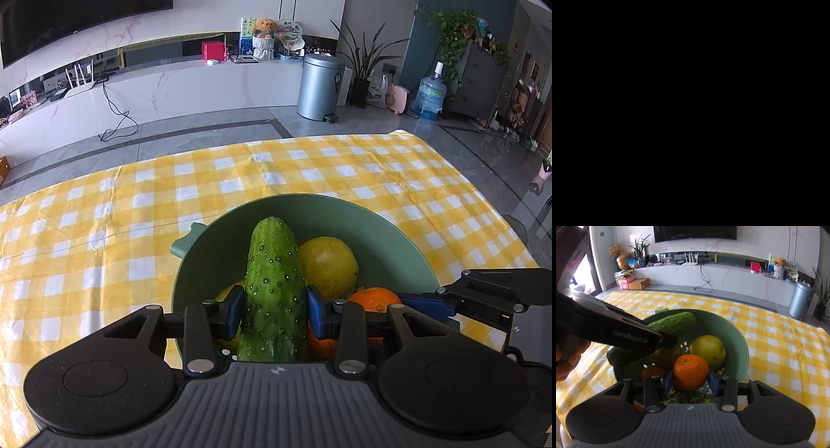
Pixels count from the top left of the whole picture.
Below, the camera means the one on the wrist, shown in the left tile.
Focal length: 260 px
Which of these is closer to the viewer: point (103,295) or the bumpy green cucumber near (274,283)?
The bumpy green cucumber near (274,283).

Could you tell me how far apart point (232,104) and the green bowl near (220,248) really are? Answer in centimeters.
Approximately 147.7 cm.

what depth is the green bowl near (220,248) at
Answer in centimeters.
Approximately 19.1 cm.

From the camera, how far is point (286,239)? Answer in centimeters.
Approximately 15.1 cm.

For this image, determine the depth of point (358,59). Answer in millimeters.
Approximately 1492 mm.

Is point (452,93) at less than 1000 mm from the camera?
No.

